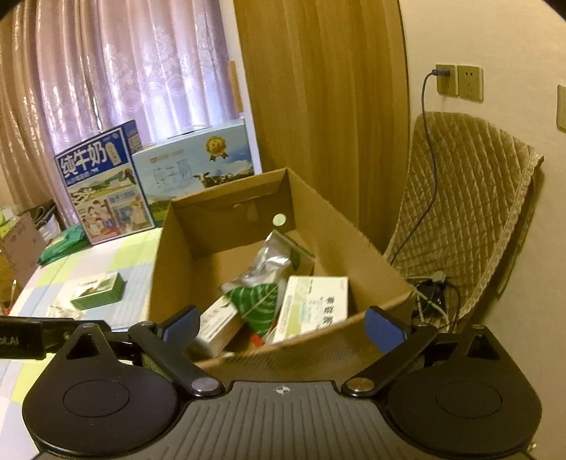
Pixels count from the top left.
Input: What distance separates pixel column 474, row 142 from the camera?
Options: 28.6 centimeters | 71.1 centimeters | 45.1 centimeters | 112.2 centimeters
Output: 45.1 centimeters
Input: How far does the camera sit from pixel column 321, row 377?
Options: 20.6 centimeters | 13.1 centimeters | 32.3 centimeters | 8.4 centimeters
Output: 20.6 centimeters
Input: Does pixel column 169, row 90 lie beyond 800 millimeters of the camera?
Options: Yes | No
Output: Yes
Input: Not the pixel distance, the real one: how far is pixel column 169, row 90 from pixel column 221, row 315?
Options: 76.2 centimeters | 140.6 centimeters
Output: 140.6 centimeters
